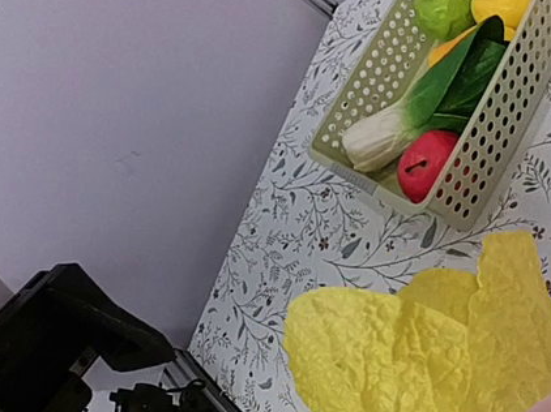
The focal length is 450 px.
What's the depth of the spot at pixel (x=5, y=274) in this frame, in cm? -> 60.9 cm
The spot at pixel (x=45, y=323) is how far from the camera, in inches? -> 8.2 in
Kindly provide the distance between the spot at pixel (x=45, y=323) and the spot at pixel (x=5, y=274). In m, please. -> 0.506 m
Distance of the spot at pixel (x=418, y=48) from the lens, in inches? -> 20.4 in
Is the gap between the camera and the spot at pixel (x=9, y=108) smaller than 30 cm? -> no
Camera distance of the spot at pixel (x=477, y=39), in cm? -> 33.3 cm
